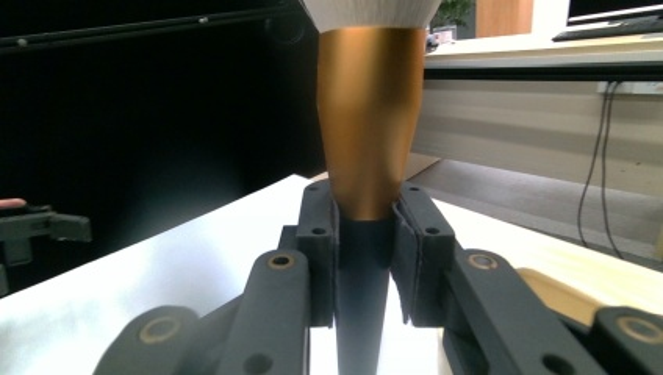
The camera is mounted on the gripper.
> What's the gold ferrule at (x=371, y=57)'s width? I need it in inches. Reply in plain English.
The span of the gold ferrule at (x=371, y=57) from edge to edge is 0.9 in.
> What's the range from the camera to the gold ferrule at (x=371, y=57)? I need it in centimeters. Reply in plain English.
The depth of the gold ferrule at (x=371, y=57) is 7.2 cm.
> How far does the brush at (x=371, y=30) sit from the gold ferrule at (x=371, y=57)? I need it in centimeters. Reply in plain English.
A straight line from the gold ferrule at (x=371, y=57) to the brush at (x=371, y=30) would be 0.5 cm long.
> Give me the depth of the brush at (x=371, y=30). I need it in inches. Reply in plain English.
Looking through the camera, the brush at (x=371, y=30) is about 2.7 in away.
